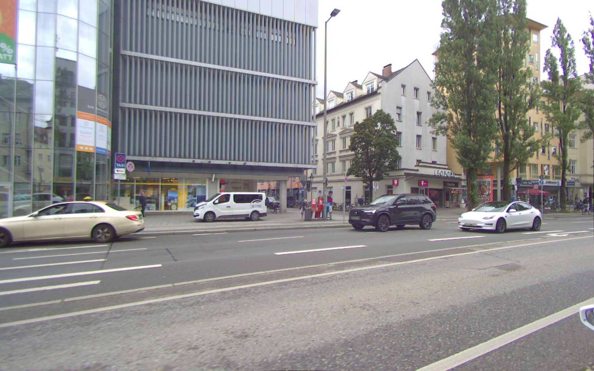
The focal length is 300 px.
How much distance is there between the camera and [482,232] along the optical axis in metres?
12.7

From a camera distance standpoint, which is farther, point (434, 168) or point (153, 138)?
point (434, 168)

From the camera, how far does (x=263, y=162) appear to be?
27646mm

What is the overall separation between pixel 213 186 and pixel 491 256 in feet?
79.6

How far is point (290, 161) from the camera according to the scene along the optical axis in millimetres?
28809

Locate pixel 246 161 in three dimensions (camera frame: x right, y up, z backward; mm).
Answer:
(-4718, 2255, -27070)

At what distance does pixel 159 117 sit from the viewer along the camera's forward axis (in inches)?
996

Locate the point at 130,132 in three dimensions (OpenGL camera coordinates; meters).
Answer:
(-13.22, 4.18, -23.81)

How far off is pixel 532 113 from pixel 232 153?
140ft

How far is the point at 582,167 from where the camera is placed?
45.9 meters

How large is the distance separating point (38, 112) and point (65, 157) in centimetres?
278

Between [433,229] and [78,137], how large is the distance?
20.3 metres

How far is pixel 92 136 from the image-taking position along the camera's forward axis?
1880 cm

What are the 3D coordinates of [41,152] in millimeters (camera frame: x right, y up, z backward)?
(-16094, 2128, -18998)

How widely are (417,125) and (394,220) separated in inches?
1288

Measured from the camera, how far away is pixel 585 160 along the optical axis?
4596 cm

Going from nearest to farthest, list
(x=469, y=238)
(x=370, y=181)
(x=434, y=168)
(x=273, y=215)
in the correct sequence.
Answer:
1. (x=469, y=238)
2. (x=273, y=215)
3. (x=370, y=181)
4. (x=434, y=168)

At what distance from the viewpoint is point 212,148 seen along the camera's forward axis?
86.6 ft

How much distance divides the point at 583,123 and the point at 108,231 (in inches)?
2171

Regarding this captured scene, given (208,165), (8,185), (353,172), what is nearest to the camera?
(8,185)

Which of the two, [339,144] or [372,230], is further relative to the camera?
[339,144]

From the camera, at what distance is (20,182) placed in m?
18.6
